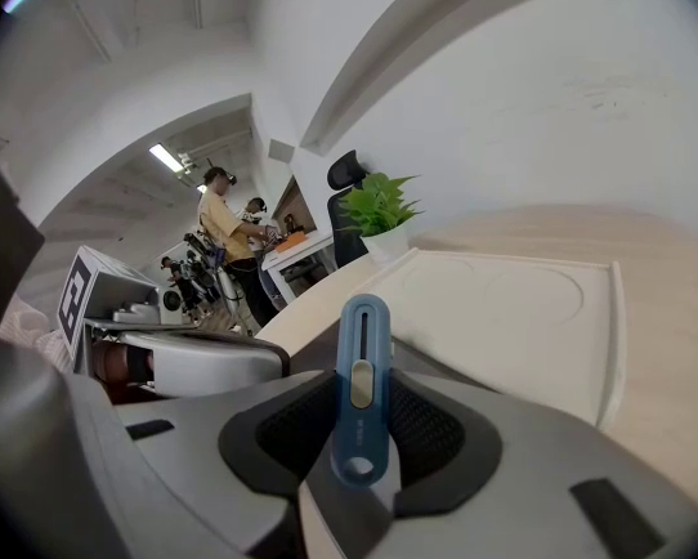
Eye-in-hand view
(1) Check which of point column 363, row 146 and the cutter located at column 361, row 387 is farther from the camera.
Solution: Point column 363, row 146 is further.
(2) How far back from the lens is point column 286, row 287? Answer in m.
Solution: Approximately 1.387 m.
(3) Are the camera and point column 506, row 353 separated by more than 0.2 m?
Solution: No.
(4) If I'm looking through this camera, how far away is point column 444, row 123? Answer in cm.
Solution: Maybe 52.3 cm.
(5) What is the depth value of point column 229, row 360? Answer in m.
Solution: 0.092 m.
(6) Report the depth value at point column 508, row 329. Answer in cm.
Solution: Somewhere near 11.2 cm.
